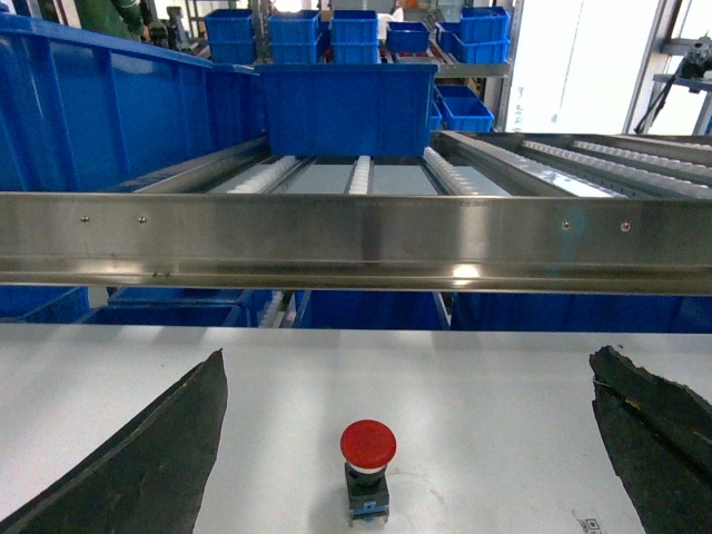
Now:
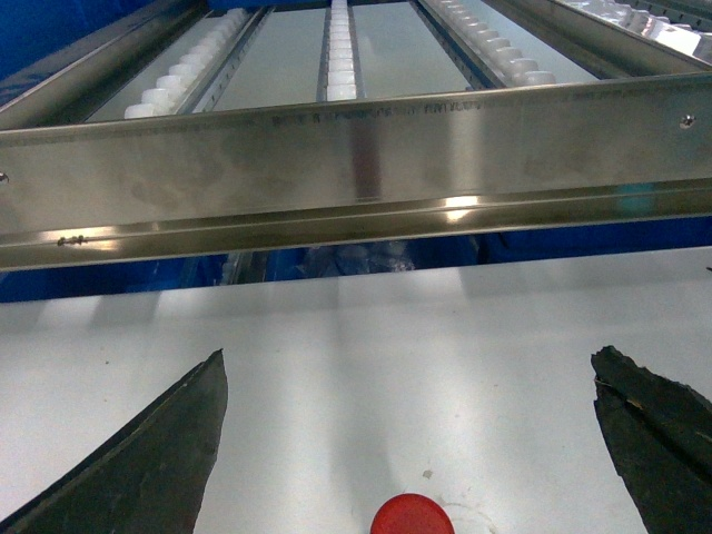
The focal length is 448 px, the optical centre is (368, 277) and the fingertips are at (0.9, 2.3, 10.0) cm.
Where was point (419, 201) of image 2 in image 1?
[409, 264]
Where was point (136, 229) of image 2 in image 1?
[207, 265]
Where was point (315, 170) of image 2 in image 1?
[335, 237]
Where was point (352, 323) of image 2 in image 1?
[346, 357]
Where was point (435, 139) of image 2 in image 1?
[425, 224]
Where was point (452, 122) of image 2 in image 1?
[434, 214]
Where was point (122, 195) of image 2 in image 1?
[201, 242]
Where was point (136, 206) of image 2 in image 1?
[208, 249]
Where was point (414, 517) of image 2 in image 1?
[368, 432]
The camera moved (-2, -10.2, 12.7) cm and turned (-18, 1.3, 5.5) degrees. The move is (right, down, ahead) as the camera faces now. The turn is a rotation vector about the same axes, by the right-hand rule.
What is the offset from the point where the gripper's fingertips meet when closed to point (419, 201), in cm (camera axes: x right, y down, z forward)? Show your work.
In image 1: (409, 264)
Lens distortion: small
Corrected for the turn = (409, 264) rotated by (18, -1.3, -5.5) degrees = (392, 114)
Parallax in y = 114 - 201 = -87 px
Pixels from centre = 114 - 277 = -163 px
Depth = (focal length * move down - pixels from centre * move ahead) / parallax = (448 * (-10.2) - (-163) * 12.7) / (-87) = (-4569.6 - (-2070.1)) / (-87) = -2499.5 / (-87) = 28.7 cm
Right of the camera = (x - centre x) * depth / focal length = (419 - 368) * 28.7 / 448 = 3.3 cm
Down from the camera = (y - centre y) * depth / focal length = (201 - 277) * 28.7 / 448 = -4.9 cm
Offset = (right, down, depth) - fingertips = (3.3, -4.9, 28.7) - (0.9, 2.3, 10.0) = (2.4, -7.2, 18.7) cm
Between the fingers? no
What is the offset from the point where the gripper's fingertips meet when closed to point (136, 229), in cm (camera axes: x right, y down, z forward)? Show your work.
In image 1: (207, 265)
Lens distortion: small
Corrected for the turn = (207, 265) rotated by (18, -1.3, -5.5) degrees = (179, 135)
Parallax in y = 135 - 229 = -94 px
Pixels from centre = 135 - 277 = -142 px
Depth = (focal length * move down - pixels from centre * move ahead) / parallax = (448 * (-10.2) - (-142) * 12.7) / (-94) = (-4569.6 - (-1803.4)) / (-94) = -2766.2 / (-94) = 29.4 cm
Right of the camera = (x - centre x) * depth / focal length = (136 - 368) * 29.4 / 448 = -15.2 cm
Down from the camera = (y - centre y) * depth / focal length = (229 - 277) * 29.4 / 448 = -3.1 cm
Offset = (right, down, depth) - fingertips = (-15.2, -3.1, 29.4) - (0.9, 2.3, 10.0) = (-16.1, -5.4, 19.4) cm
Between the fingers? no
